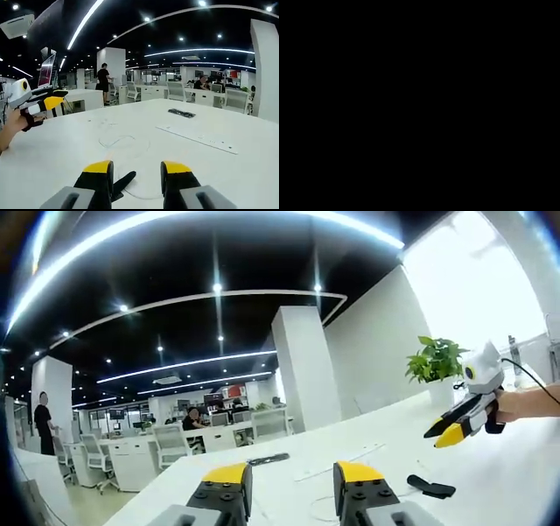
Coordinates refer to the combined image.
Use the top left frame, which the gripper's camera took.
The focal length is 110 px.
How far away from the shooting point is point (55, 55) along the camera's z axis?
0.604 metres

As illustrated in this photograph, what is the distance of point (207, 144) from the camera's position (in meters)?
0.283

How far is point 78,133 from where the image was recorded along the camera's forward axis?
35.4 centimetres

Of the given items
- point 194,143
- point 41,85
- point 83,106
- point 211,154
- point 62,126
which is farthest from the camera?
point 83,106

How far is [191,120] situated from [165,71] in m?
4.903

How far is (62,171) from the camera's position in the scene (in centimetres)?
17.2

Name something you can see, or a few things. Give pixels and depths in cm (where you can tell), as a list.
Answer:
- white desk (234,168)
- black Velcro strap (124,183): 16.1 cm
- thin white earphone wire (124,143)
- long white strip (198,137): 32.8 cm

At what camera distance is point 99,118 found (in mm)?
524

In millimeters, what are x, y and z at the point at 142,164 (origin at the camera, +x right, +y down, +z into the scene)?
(7, 129, 220)

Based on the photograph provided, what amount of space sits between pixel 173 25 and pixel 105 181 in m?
3.994

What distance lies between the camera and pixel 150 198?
0.135 m

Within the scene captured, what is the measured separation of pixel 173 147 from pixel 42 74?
1.079 meters

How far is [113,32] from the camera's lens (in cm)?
342.3

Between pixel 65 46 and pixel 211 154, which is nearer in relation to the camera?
pixel 211 154

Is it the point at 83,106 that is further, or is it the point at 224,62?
the point at 224,62

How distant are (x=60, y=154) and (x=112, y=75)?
4758mm

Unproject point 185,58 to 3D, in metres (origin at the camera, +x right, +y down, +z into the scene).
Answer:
(2.162, -2.190, 4.835)

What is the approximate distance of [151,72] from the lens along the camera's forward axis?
5.009 metres
